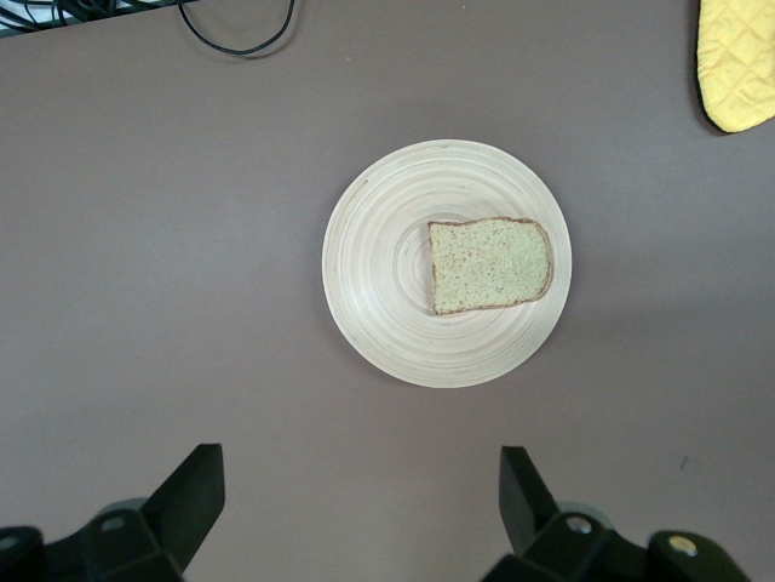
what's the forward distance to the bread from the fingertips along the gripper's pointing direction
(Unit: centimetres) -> Looks like 41.5 cm.
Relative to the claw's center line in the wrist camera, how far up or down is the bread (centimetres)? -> Shift 6.9 cm up to line up.
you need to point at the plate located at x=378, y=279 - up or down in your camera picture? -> Up from the camera's view.
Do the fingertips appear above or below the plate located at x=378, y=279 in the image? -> The fingertips appear below the plate located at x=378, y=279 in the image.
